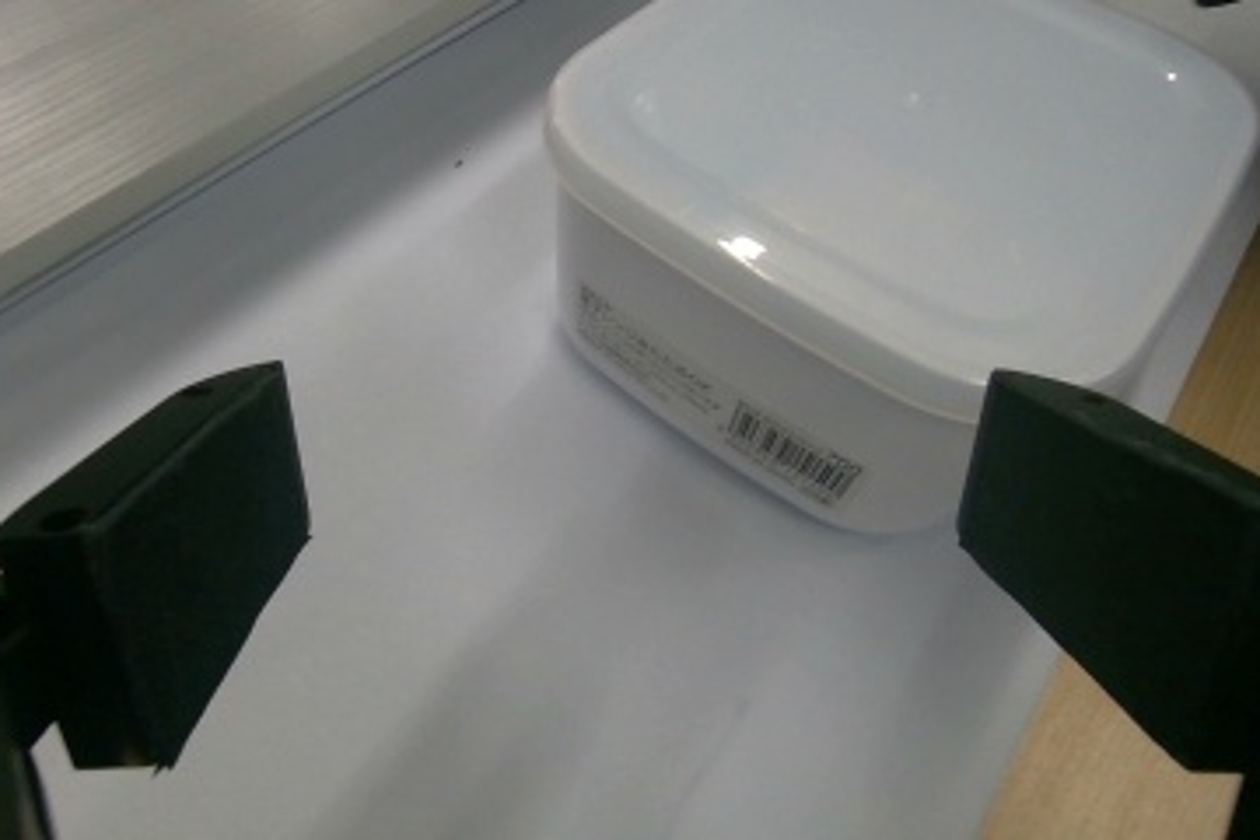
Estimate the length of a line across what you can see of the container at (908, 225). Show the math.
Real size ≈ 11.6 cm
Opposite edges: (558, 266), (1198, 266)
Size in the image = 1198 - 558 = 640 px
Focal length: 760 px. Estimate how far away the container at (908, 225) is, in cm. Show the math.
Depth = focal length · real size / size in the image = 760 · 11.6 / 640 = 13.8 cm
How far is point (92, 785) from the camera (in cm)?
13.2
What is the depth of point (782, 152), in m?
0.14
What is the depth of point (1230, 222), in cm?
23.7
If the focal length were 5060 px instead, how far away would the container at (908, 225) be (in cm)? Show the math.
Depth = focal length · real size / size in the image = 5060 · 11.6 / 640 = 91.7 cm
